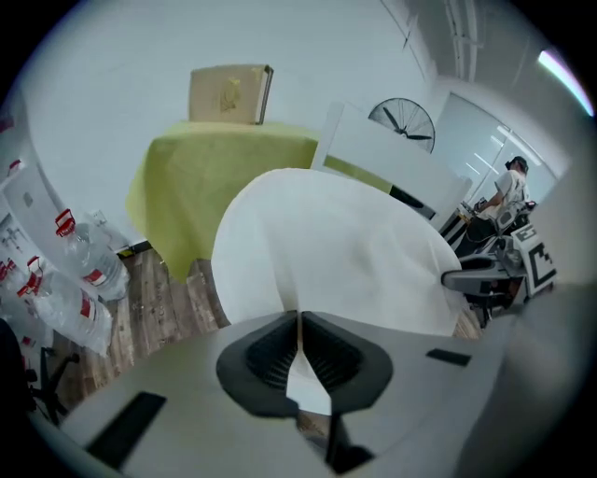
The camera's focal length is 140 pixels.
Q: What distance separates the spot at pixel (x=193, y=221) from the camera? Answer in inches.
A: 9.9in
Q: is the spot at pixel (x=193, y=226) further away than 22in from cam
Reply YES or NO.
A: NO
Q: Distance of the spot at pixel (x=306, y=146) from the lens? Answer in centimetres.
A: 27.9cm
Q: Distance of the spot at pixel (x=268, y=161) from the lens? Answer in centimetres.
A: 25.9cm
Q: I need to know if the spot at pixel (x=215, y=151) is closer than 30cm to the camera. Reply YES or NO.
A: YES
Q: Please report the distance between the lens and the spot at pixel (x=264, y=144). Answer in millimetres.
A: 230mm
